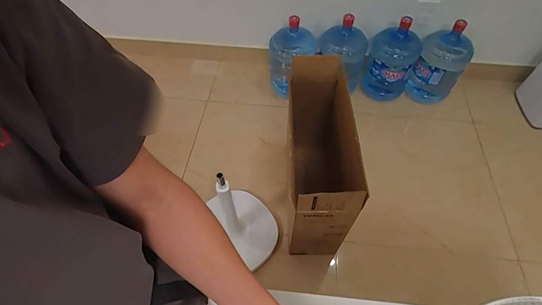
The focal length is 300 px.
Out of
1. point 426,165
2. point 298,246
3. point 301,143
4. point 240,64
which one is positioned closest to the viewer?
point 298,246

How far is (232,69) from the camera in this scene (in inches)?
76.56

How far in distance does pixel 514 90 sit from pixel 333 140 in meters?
1.28

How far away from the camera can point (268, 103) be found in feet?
6.05

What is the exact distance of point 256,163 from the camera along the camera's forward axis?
1.81m

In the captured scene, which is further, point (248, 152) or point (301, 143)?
point (248, 152)

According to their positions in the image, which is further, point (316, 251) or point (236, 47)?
point (236, 47)

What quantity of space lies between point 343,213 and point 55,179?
33.08 inches

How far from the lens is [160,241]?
378mm

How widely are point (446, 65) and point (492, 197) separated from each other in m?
0.70

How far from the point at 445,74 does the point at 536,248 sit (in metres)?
0.92

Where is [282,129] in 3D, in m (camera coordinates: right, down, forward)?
(0.063, -0.130, 1.736)

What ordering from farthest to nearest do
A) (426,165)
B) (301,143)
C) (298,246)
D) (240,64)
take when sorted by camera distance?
1. (240,64)
2. (426,165)
3. (301,143)
4. (298,246)

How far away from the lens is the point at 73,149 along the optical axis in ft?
0.86

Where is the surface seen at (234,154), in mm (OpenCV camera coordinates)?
(-222, 14, 1855)

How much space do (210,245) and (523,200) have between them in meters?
1.75

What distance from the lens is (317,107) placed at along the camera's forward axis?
1372 millimetres

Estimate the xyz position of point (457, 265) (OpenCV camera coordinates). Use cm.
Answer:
(81.9, 49.6, 133.5)

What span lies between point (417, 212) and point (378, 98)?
74.1 cm

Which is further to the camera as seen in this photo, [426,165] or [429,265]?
[426,165]

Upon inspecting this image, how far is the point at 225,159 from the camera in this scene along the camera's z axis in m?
1.88

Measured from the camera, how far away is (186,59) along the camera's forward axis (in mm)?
2038

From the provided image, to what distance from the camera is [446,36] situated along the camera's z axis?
1.58 m
